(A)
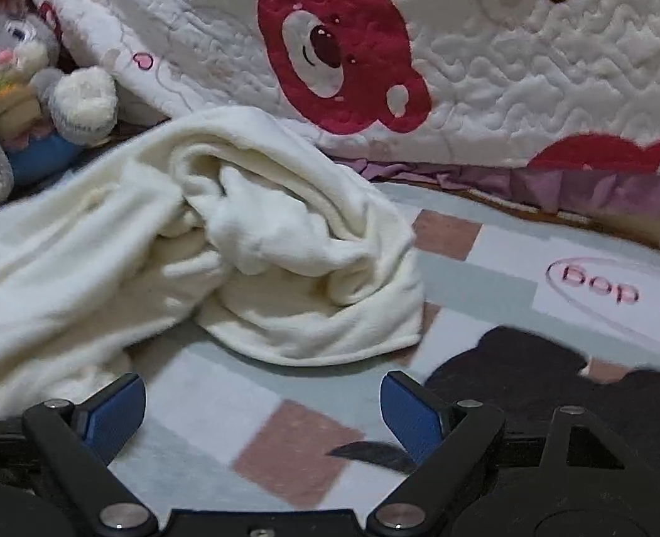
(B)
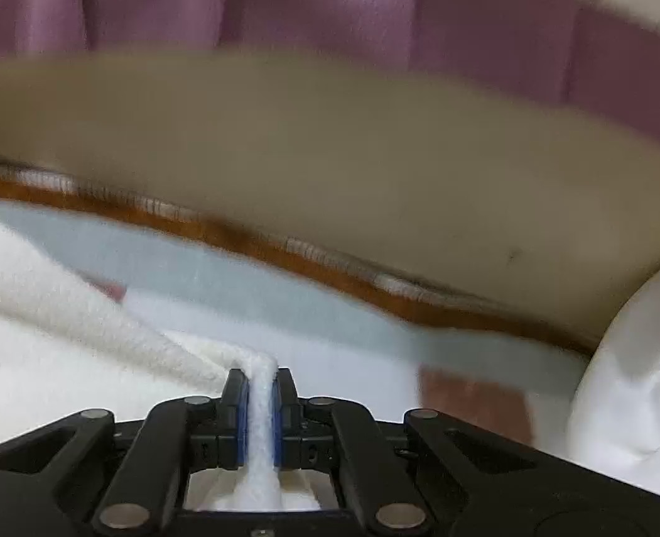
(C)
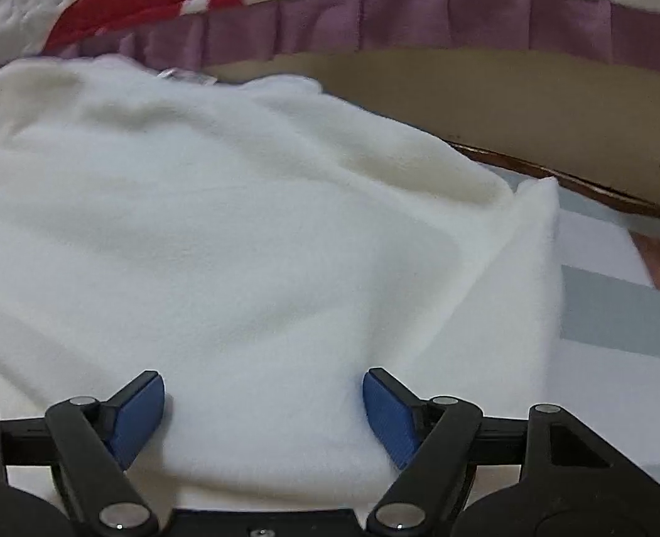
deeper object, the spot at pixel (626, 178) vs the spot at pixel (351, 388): the spot at pixel (626, 178)
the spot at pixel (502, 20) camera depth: 27.4cm
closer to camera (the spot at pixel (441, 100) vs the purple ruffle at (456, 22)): the purple ruffle at (456, 22)
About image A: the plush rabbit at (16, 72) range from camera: 57.6cm
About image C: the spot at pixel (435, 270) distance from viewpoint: 20.4cm
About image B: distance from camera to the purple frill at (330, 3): 14.7cm
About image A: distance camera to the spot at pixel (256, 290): 34.9cm
